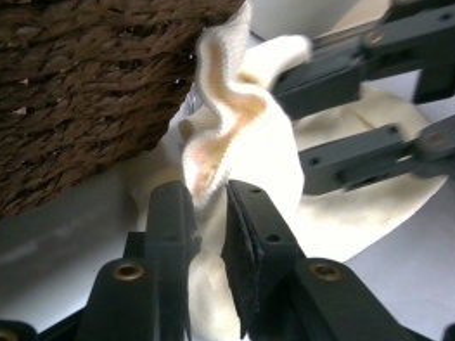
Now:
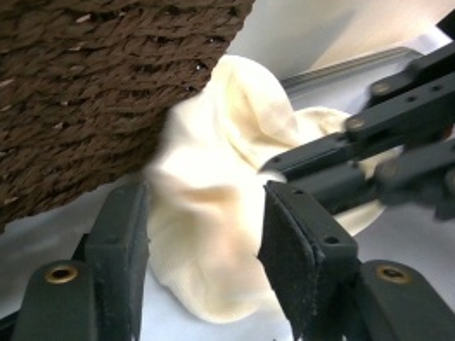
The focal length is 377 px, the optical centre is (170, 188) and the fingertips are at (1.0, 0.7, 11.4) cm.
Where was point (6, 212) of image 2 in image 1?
out of view
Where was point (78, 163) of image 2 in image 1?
[54, 155]
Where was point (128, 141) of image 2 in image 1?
[118, 124]
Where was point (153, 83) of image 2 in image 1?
[145, 51]
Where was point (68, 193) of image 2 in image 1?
[44, 190]
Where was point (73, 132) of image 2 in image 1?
[41, 119]
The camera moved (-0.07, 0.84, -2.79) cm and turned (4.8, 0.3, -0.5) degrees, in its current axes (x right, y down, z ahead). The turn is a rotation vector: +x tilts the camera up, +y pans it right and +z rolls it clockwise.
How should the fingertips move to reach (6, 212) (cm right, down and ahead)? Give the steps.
In image 1: out of view, so can't triangulate
Estimated depth ≈ 12.7 cm
Right of the camera = (x - centre x) · depth / focal length = (6 - 170) · 12.7 / 377 = -5.5 cm
Down from the camera = (y - centre y) · depth / focal length = (212 - 188) · 12.7 / 377 = 0.8 cm
Offset = (right, down, depth) - fingertips = (-5.5, 0.8, 12.7) - (1.0, 0.7, 11.4) = (-6.5, 0.1, 1.3) cm
Would closing now pinch that exact spot? no
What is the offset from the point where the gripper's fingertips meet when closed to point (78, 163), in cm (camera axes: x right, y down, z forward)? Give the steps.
In image 1: (54, 155)
Lens distortion: small
Corrected for the turn = (54, 155) rotated by (-4.8, -0.3, 0.5) degrees = (52, 186)
Parallax in x = 52 - 78 = -26 px
Pixels from centre = 52 - 170 = -118 px
Depth = (focal length · move right - pixels from centre · move ahead) / parallax = (377 · (-0.07) - (-118) · (-2.79)) / (-26) = (-26.39 - 329.22) / (-26) = -355.61 / (-26) = 13.7 cm
Right of the camera = (x - centre x) · depth / focal length = (78 - 170) · 13.7 / 377 = -3.3 cm
Down from the camera = (y - centre y) · depth / focal length = (163 - 188) · 13.7 / 377 = -0.9 cm
Offset = (right, down, depth) - fingertips = (-3.3, -0.9, 13.7) - (1.0, 0.7, 11.4) = (-4.3, -1.6, 2.3) cm
Would closing now pinch that exact spot? no
